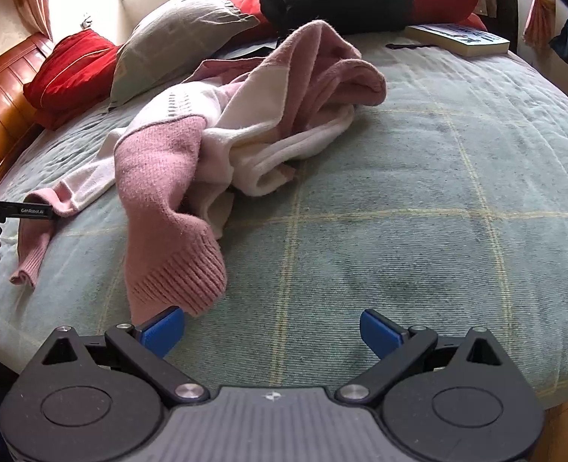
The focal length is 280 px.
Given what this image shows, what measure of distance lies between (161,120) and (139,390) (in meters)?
0.198

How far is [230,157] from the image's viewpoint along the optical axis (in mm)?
194

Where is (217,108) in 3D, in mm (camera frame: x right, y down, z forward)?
(-62, -116, 241)

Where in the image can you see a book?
(458, 37)

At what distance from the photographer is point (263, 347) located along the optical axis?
0.532 feet

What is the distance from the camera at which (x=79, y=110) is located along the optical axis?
2.418 feet

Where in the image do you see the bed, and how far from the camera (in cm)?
[432, 213], 19.1 cm

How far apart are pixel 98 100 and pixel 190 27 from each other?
455 mm

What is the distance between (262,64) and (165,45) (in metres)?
0.569

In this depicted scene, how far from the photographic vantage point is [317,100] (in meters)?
0.237

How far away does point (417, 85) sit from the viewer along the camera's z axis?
316mm

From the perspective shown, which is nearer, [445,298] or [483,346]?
[483,346]

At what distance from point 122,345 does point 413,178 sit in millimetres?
228

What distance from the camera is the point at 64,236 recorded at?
281 mm

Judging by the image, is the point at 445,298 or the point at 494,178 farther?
the point at 494,178

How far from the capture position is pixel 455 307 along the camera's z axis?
0.149m

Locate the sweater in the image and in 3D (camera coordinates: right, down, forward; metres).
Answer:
(244, 138), at (-0.026, -0.064, 0.183)

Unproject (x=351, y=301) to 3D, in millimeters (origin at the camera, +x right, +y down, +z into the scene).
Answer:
(42, 44, 167)

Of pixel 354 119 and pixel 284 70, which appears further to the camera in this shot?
pixel 354 119

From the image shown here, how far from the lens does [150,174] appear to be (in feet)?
0.517
